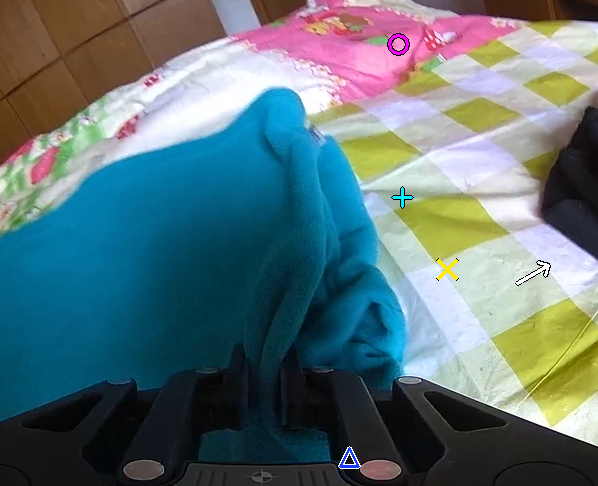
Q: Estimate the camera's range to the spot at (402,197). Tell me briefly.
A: Roughly 11 inches.
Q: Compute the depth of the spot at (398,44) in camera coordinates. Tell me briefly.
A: 19 inches from the camera.
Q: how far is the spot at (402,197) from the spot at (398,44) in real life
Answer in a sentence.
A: I get 12 inches.
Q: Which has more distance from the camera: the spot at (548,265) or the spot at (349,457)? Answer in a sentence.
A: That's the spot at (548,265).
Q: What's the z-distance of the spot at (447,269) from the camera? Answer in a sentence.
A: Its depth is about 8 inches.
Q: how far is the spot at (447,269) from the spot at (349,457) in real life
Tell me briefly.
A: Around 7 inches, point to point.
